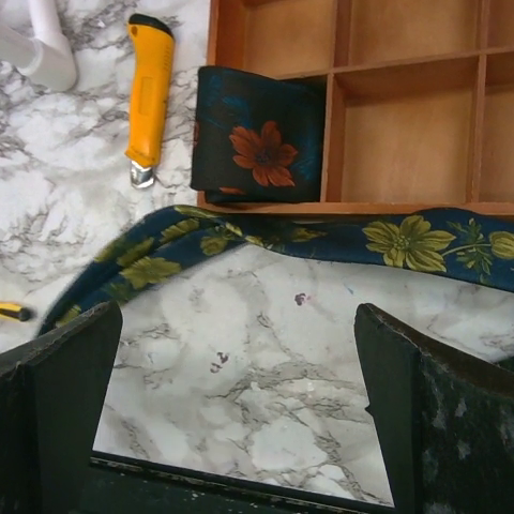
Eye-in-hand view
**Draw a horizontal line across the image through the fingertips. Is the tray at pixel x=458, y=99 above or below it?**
above

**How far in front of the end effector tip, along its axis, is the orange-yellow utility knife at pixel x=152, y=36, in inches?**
~11.1 inches

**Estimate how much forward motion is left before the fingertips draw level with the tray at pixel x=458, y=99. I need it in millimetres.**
~170 millimetres

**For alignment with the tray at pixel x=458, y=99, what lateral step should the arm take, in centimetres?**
right: 14.0 centimetres

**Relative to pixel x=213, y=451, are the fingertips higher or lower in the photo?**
higher

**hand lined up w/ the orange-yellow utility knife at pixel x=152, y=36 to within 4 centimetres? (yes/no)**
no

